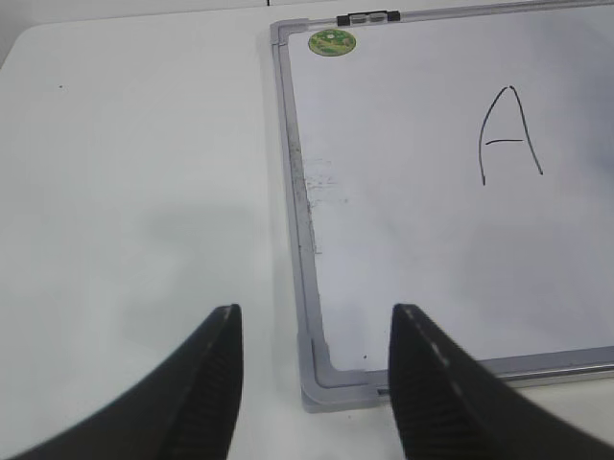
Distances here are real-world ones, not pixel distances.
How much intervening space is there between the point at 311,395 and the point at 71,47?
504 mm

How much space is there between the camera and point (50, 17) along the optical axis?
23.95 inches

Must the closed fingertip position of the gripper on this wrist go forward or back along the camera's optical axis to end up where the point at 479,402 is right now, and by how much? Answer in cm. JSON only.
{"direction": "back", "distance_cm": 4.5}

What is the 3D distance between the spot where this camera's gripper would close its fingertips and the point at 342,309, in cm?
22.1

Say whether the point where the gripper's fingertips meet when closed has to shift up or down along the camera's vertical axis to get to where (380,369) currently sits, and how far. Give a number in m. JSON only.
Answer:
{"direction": "down", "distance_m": 0.069}

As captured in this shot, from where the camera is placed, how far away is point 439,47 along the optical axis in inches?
21.01

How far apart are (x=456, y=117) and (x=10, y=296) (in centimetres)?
41.2

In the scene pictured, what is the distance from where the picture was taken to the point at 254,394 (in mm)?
306

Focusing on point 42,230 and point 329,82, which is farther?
point 329,82

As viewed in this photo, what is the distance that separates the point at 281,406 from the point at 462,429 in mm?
251

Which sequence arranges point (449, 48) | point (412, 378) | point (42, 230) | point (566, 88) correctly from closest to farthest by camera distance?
point (412, 378)
point (42, 230)
point (566, 88)
point (449, 48)

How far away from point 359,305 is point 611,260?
7.55 inches

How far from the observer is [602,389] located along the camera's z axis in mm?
301

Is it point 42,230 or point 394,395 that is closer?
point 394,395

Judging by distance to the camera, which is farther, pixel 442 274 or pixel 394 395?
pixel 442 274

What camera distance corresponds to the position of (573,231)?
37.1cm

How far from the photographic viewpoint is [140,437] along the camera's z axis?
0.215ft

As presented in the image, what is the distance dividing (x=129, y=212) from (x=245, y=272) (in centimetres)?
12.2

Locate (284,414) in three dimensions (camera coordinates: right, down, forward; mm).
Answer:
(-14, 126, 297)

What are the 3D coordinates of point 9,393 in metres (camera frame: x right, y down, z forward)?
(-0.196, 0.118, 0.312)

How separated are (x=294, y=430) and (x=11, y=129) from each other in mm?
408

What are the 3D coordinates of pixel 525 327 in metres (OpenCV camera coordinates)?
(0.148, 0.077, 0.323)

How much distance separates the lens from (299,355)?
1.038 feet

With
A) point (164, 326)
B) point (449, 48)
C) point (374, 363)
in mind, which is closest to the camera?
point (374, 363)

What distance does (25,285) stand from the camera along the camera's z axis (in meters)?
0.36

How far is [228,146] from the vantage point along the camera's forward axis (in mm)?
454

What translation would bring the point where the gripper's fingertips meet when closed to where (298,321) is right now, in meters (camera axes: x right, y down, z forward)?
(-0.008, 0.044, 0.213)
